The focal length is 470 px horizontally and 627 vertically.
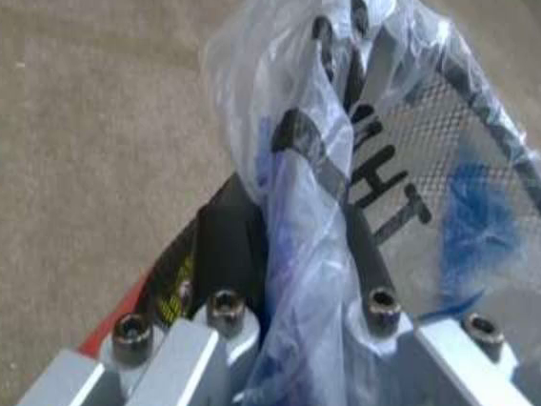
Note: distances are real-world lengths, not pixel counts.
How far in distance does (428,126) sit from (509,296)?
7.1cm

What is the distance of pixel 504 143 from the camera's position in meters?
0.20

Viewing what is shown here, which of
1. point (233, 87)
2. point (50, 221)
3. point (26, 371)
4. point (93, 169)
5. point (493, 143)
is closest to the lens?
point (233, 87)

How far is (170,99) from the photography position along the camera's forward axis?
2.364 ft

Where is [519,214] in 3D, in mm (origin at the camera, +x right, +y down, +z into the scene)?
(106, 4, 208)

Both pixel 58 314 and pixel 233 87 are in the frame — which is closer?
pixel 233 87

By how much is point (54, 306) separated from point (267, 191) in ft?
1.42

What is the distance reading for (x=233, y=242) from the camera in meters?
0.11

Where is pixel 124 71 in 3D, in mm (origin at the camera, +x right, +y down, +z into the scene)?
(-230, -154, 707)

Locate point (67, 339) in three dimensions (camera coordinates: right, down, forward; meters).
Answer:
(-0.211, 0.106, 0.463)

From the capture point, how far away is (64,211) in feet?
1.76

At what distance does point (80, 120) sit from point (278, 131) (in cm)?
57.2

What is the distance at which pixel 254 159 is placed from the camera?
0.12 meters

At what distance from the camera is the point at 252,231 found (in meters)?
0.12

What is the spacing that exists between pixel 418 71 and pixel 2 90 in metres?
0.59

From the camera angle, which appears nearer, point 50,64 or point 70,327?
point 70,327

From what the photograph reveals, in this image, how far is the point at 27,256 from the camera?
19.24 inches

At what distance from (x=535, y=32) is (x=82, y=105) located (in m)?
1.63

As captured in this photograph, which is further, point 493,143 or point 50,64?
point 50,64

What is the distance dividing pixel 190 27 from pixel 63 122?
1.053ft

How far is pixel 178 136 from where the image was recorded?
686 millimetres

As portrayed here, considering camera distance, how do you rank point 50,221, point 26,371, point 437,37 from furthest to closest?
1. point 50,221
2. point 26,371
3. point 437,37

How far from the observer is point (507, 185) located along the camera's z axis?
206 millimetres
